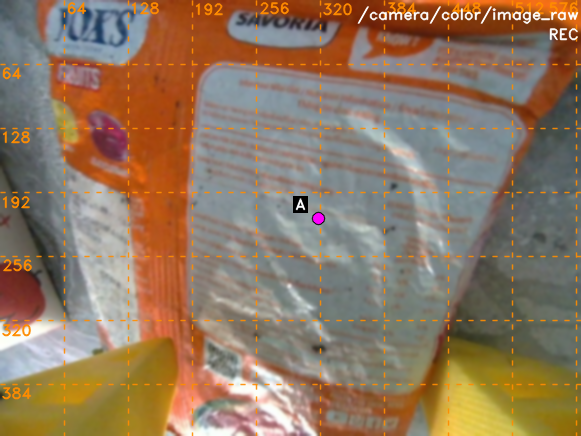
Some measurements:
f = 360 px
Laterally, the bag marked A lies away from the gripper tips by 0.4 centimetres to the right.
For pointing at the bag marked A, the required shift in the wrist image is up.
